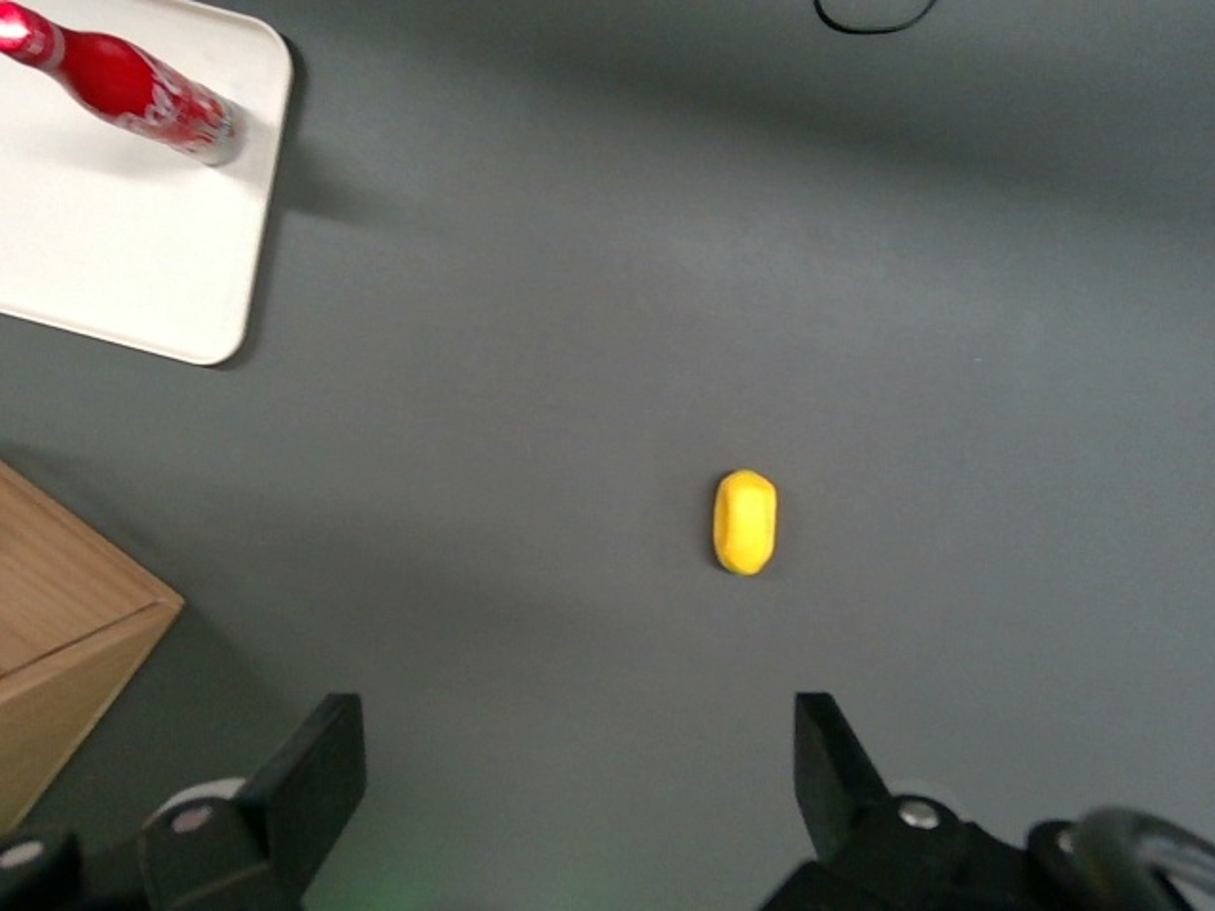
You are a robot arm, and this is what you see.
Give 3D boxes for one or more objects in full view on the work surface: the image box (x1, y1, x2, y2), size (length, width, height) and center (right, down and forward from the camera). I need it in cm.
1. yellow oblong object: [714, 469, 778, 575], [7.7, 4.7, 4.7], [10.6, 5.0, 57.7] cm

